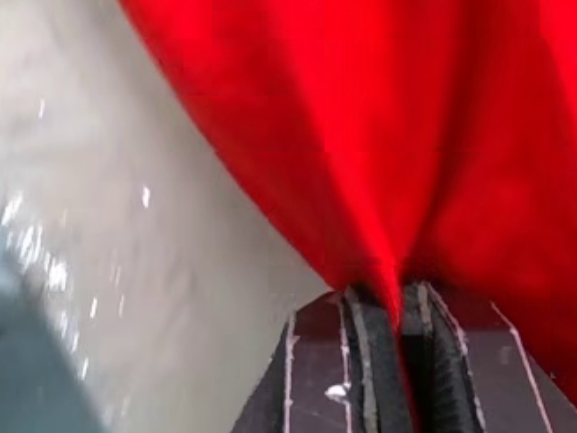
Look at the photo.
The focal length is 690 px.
<question>Is it point (0, 204) or point (230, 57) that's farther from the camera?
A: point (230, 57)
B: point (0, 204)</question>
<answer>B</answer>
<question>Which of point (438, 62) and point (6, 34) is the camera farther from?
A: point (6, 34)
B: point (438, 62)</question>
<answer>A</answer>
<question>Is it more than 72 mm from the camera to point (182, 227)?
A: No
B: Yes</question>
<answer>B</answer>
<question>How far are point (438, 62) and point (182, 227) from each other?
A: 43 mm
B: 180 mm
C: 21 mm
D: 88 mm</question>
<answer>A</answer>
<question>What's the range from the camera to point (322, 258)?
A: 186 mm
B: 92 mm
C: 131 mm
D: 265 mm</question>
<answer>B</answer>
